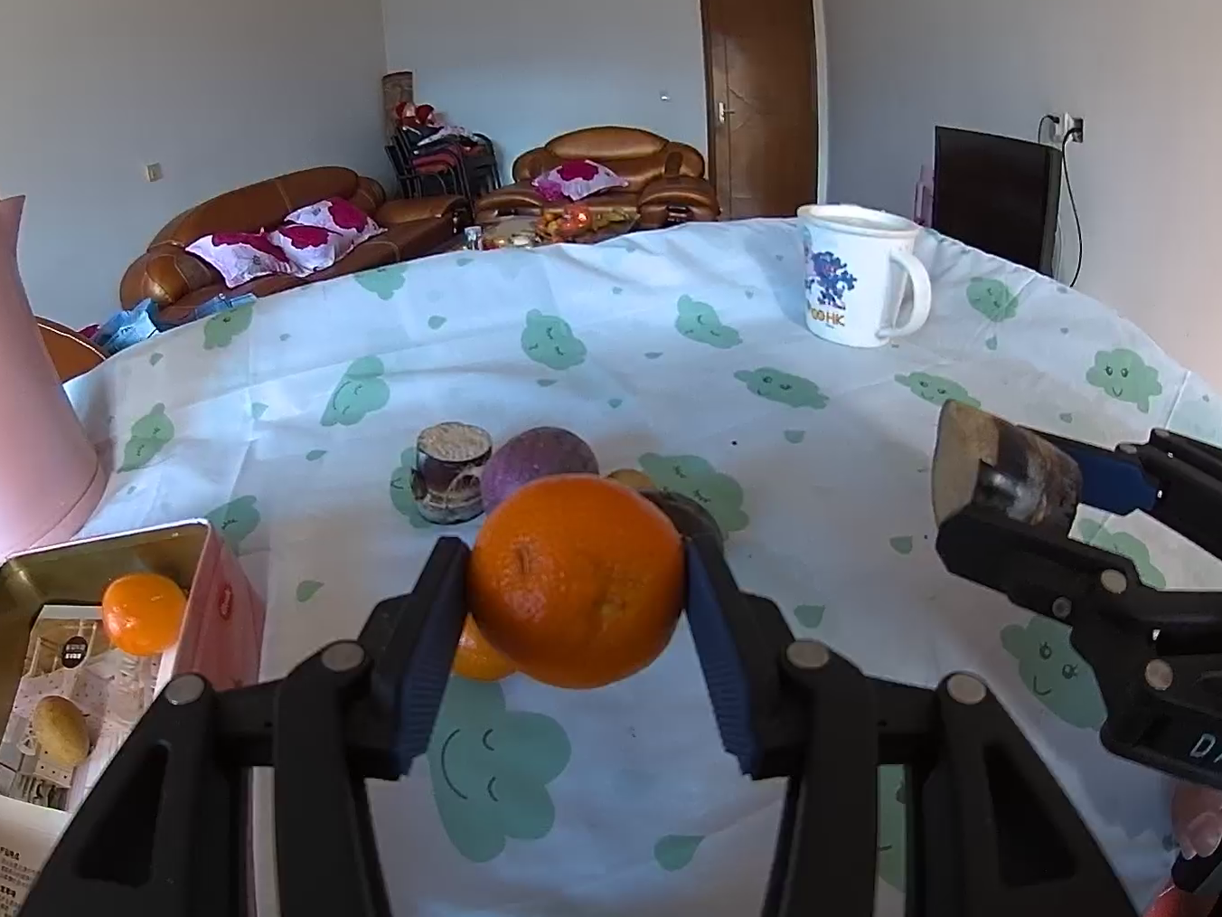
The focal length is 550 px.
Does the white mug need a bigger clear spot on the shelf than the small orange seen at 578,581 before the robot sets it down?
yes

If the aim is to nudge the small orange seen at 578,581 so it ends up further from the white mug, should the gripper contact the small orange seen at 578,581 on its right or left side from the camera's perspective?
right

Printed on a clear overhead transparency and flipped over, which side of the white mug would the small orange seen at 578,581 show up on, right or left?
right

If the picture loses rows of pixels from its top, does the small orange seen at 578,581 outlast the white mug?
yes

If the camera may only move in a straight line, which of the white mug or the small orange seen at 578,581 is the longer trip to bump?
the white mug

If someone subtracted the length of the small orange seen at 578,581 from the length of the white mug and got a positive number, did they make an error?
no

